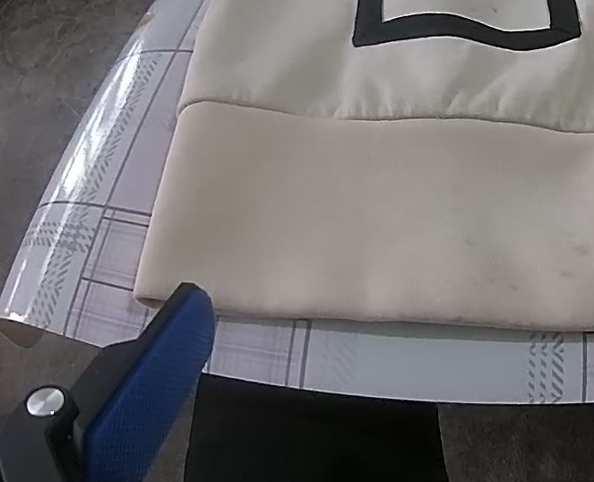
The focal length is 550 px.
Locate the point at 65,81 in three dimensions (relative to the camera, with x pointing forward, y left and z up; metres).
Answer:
(1.054, 0.499, 0.304)

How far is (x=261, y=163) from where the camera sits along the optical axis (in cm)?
22.3

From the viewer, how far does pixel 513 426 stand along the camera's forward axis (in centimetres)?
60.1

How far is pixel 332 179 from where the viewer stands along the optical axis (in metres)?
0.217

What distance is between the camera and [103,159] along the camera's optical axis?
0.258 meters

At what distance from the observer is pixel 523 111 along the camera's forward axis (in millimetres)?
211

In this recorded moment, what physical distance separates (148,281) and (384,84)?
0.132 m

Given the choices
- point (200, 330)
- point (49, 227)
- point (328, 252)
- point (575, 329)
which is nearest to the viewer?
point (200, 330)

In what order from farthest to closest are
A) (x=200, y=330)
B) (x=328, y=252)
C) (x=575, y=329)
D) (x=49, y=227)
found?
(x=49, y=227)
(x=328, y=252)
(x=575, y=329)
(x=200, y=330)

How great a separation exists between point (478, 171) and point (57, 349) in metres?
0.753

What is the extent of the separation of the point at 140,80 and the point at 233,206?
0.111 meters

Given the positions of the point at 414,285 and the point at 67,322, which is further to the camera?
the point at 67,322

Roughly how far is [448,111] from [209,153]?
102mm

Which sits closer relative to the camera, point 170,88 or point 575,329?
point 575,329

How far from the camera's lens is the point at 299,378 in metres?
0.194

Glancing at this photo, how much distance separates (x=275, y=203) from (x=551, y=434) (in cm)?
53.9

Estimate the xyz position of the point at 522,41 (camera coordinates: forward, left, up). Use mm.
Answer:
(232, -105, 93)

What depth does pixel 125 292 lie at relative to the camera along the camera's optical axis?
22.5cm

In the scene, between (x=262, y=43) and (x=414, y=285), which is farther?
(x=262, y=43)

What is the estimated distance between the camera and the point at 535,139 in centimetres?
20.5

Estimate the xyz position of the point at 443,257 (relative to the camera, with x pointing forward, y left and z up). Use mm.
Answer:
(193, -52, -6)

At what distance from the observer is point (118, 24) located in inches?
43.83

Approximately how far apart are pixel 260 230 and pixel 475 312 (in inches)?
3.38
